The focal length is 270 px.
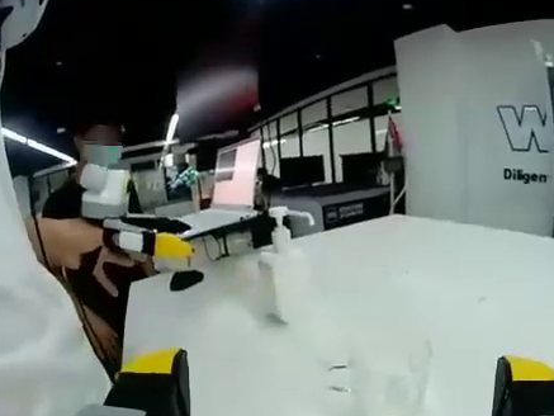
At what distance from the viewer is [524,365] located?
55 millimetres

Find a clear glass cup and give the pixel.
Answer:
(380, 378)

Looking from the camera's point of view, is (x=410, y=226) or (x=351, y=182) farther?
(x=351, y=182)

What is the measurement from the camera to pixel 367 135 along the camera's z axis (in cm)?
386.1

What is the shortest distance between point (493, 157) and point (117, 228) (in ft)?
9.301

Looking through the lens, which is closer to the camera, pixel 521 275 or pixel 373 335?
pixel 373 335

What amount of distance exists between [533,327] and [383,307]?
0.903 feet

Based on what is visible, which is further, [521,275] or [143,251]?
[521,275]

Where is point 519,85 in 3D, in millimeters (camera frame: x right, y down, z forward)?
(2148, -1273, 1555)

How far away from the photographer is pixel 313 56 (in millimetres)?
3438

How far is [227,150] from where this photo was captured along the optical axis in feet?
3.434

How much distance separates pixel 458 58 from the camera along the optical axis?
2.017m

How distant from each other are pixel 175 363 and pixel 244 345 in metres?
0.323

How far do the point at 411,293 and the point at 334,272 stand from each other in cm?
21.2

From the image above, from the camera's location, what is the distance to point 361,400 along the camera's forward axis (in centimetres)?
21.3

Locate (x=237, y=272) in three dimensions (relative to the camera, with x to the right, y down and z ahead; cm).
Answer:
(-11.0, 17.1, 71.5)

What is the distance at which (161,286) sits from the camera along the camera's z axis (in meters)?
0.662

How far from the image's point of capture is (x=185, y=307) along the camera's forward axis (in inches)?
20.76
